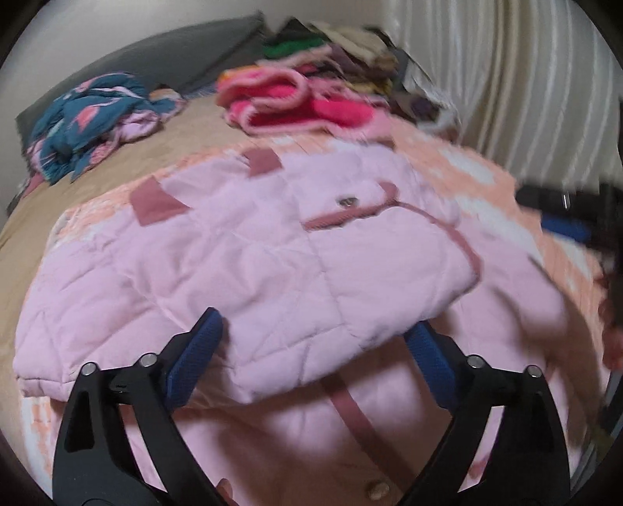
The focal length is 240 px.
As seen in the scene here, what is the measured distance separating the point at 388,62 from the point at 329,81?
1.15m

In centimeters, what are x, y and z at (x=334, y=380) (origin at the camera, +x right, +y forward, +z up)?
(1.5, 13.8, -8.7)

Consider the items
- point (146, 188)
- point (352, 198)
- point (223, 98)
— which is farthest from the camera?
point (223, 98)

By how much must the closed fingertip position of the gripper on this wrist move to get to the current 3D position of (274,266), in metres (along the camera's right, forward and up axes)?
(-0.023, 0.020, 0.023)

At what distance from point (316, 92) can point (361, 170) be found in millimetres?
451

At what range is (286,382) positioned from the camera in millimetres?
100

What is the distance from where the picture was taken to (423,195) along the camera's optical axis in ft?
0.82

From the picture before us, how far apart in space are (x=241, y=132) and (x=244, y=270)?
0.56m

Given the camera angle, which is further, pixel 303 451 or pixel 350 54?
pixel 350 54

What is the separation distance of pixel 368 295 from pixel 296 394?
0.08m

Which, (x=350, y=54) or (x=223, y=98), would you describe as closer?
(x=223, y=98)

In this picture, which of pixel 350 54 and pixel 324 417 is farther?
pixel 350 54

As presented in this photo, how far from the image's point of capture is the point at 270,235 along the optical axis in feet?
0.58

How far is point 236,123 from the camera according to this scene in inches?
23.33

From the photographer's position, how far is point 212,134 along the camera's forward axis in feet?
1.94

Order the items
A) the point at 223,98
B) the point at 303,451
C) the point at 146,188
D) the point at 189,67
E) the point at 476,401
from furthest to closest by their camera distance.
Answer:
the point at 189,67, the point at 223,98, the point at 146,188, the point at 303,451, the point at 476,401

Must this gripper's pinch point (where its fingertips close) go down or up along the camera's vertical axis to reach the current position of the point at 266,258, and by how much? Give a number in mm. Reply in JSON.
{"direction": "up", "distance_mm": 28}

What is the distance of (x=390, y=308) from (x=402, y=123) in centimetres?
68.5

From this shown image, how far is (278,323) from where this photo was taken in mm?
117

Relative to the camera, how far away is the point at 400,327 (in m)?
0.10

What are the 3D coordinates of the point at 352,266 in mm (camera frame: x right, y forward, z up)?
(24, 138, -11)

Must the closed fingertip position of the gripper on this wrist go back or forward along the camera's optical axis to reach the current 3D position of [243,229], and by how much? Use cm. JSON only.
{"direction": "forward", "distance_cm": 5.6}

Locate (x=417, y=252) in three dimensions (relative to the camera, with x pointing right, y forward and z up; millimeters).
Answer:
(61, 128, -3)

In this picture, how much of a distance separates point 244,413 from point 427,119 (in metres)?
1.62

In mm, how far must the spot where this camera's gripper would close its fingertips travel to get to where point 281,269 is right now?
33

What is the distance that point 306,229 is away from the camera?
18.0 cm

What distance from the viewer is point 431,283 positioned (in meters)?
0.11
